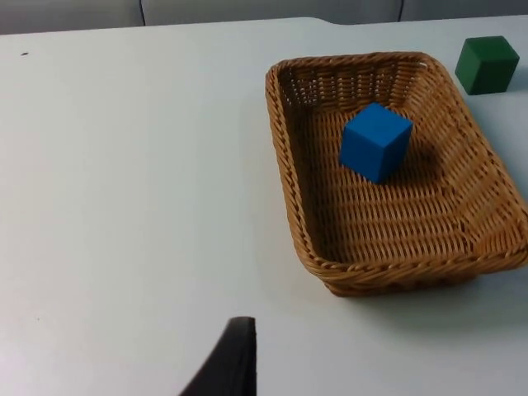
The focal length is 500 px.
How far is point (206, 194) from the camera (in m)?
0.540
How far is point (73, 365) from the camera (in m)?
0.418
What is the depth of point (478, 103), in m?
0.637
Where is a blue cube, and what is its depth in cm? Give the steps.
Position in the image: (376, 136)
Opposite edges: (358, 173), (390, 111)
Size in pixels = √((390 - 358)² + (173 - 111)²) = 70 px
Physical size ≈ 7.1 cm
Depth = focal length · physical size / size in pixels = 500 · 7.1 / 70 = 50.7 cm
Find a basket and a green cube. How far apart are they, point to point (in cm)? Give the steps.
Basket: pixel (446, 220), depth ≈ 49.7 cm
Green cube: pixel (488, 61), depth ≈ 61.0 cm
Gap in the image plane ≈ 20.8 cm
Depth gap = 61.0 - 49.7 = 11.3 cm
Distance = √(gap in the image plane² + depth gap²) = √(20.8² + 11.3²) = 23.7 cm
